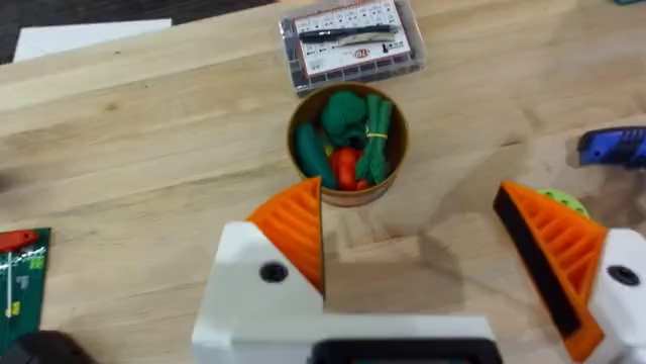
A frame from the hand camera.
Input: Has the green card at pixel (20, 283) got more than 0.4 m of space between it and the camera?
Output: Yes
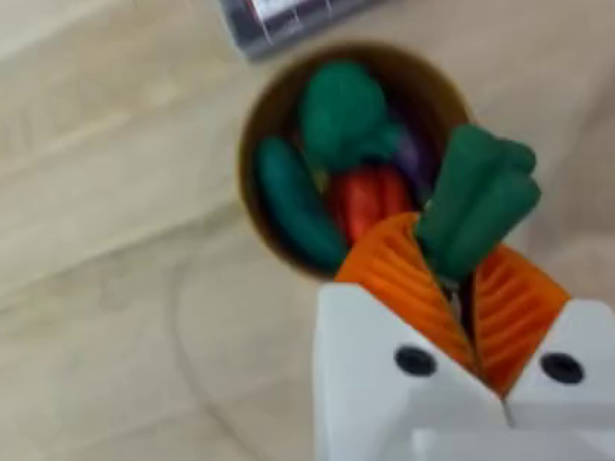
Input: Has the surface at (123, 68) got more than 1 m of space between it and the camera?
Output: No
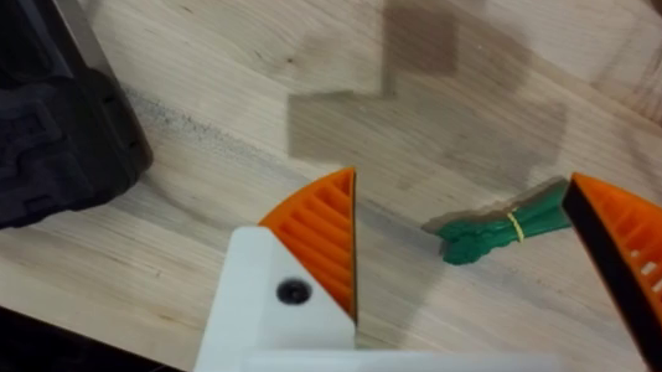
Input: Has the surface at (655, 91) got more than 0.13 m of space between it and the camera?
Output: Yes
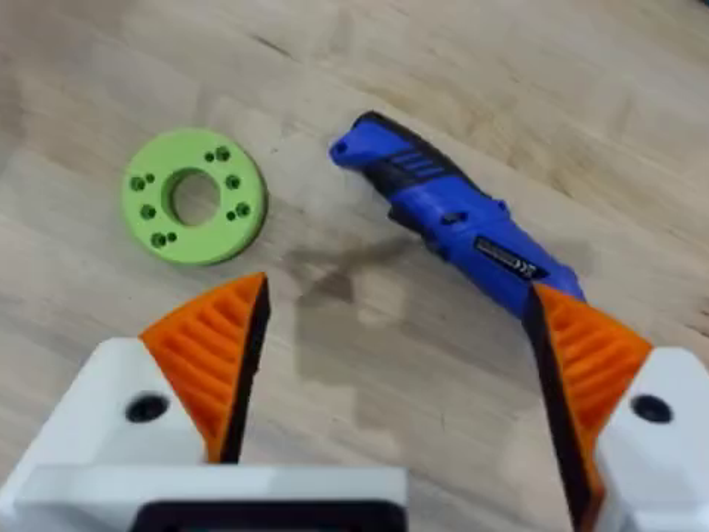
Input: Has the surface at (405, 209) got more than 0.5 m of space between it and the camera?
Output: No
